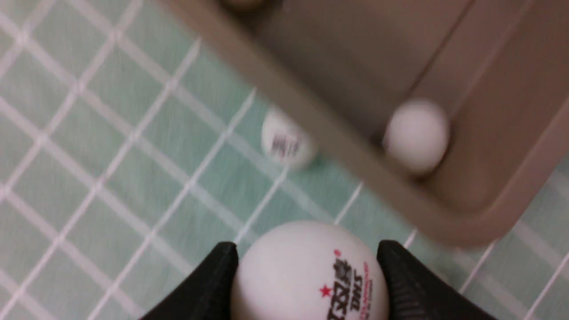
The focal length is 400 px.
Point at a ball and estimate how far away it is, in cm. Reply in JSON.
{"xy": [309, 278], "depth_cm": 9.4}
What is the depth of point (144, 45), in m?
0.256
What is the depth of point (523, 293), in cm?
26.7
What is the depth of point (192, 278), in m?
0.094
